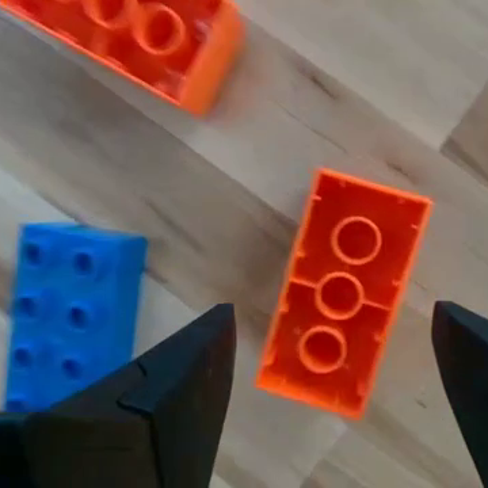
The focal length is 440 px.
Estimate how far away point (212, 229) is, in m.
0.15
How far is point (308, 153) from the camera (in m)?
0.14
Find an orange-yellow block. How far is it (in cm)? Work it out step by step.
Location: (365, 217)
Opposite edges: (307, 402), (376, 185)
Apparent size = sqrt((376 - 307)**2 + (402 - 185)**2) = 228 px
Actual size ~ 6.4 cm
Distance from the camera = focal length * actual size / apparent size = 440 * 6.4 / 228 = 12.4 cm
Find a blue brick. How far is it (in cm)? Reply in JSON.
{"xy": [73, 311], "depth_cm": 13.3}
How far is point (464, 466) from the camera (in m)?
0.15
